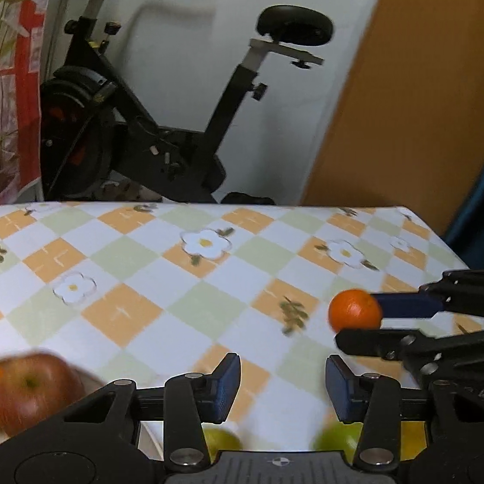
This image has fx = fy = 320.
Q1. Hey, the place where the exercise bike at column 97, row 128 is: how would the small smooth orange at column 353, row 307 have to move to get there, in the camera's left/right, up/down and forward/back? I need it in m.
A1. Left by 0.625 m / up by 0.508 m / forward by 0.627 m

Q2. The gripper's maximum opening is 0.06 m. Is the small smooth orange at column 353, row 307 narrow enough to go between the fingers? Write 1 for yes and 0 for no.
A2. 1

